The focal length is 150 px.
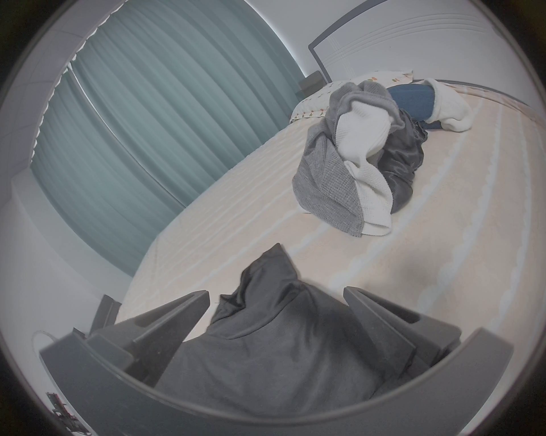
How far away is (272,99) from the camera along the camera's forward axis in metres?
1.120

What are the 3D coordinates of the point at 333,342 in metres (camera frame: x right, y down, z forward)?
(0.053, 0.109, 0.100)

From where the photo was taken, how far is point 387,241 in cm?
14.1

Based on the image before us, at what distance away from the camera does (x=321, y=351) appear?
10.0 centimetres

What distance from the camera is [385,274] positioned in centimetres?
12.1

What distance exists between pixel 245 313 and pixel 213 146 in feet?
4.453

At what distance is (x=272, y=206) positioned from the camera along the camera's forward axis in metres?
0.331

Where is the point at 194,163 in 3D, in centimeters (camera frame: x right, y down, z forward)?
(-71.3, -49.7, 119.6)

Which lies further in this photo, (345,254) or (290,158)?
(290,158)

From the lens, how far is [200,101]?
37.81 inches

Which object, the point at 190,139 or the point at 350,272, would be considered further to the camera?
the point at 190,139

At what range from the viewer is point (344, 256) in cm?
16.3

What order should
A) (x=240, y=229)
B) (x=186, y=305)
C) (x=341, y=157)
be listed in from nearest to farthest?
(x=186, y=305) → (x=341, y=157) → (x=240, y=229)

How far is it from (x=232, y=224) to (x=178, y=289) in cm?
22.9

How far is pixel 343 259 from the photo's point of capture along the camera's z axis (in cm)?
16.1

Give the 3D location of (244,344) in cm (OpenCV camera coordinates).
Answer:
(-3.3, 14.8, 13.9)

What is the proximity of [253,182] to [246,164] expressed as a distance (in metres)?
0.349

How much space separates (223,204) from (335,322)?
517 millimetres

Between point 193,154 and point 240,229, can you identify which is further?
point 193,154

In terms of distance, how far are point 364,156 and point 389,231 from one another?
0.087 meters

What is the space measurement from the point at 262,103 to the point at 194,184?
98.2 cm

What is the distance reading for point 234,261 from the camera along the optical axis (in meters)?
0.274

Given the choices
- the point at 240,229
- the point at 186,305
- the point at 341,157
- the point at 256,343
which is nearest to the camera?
the point at 186,305
